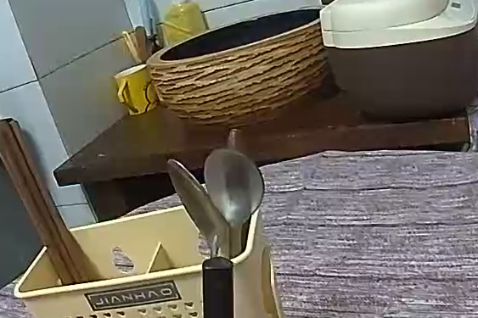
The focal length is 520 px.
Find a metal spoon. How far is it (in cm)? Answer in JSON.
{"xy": [232, 177], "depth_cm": 27.5}
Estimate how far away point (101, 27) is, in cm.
120.8
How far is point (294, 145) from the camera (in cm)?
80.8
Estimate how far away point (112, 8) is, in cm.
124.7
